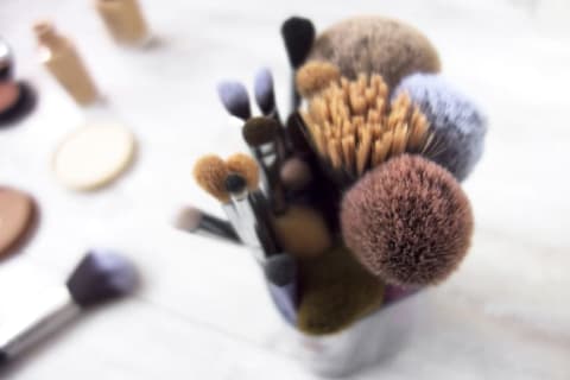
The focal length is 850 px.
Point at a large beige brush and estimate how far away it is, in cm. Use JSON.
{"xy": [361, 125], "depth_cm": 31.6}
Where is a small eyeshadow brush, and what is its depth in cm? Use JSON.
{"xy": [267, 157], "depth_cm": 34.5}
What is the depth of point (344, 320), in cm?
34.4
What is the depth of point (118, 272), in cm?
44.0
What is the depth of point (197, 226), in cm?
34.5
